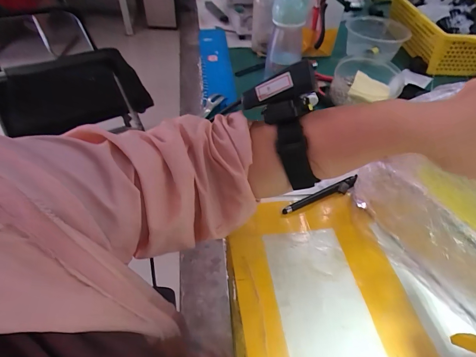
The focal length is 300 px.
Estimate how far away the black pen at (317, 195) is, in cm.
39.5
